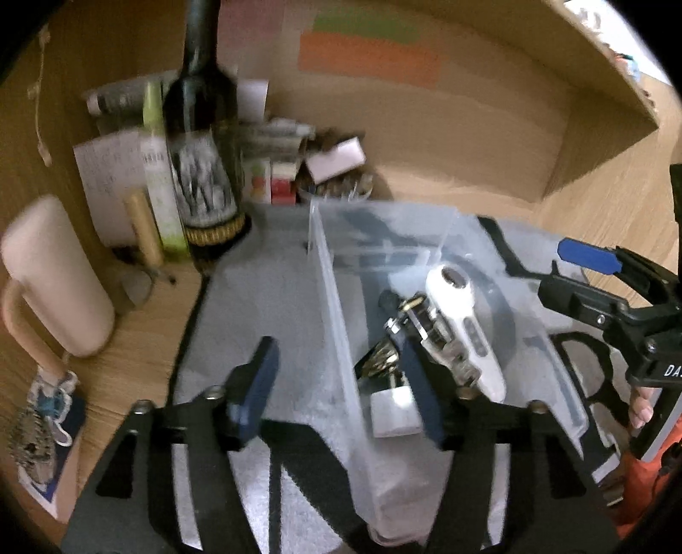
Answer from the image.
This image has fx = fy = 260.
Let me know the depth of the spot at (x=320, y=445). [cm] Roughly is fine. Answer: about 16 cm
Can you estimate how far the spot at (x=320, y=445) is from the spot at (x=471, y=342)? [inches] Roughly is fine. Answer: about 6 in
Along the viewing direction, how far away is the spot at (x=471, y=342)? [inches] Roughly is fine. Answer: about 8 in
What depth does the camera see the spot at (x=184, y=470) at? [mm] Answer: about 121 mm
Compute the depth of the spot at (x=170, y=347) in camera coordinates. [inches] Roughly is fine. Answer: about 8 in
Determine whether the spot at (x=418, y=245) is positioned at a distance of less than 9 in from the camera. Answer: no
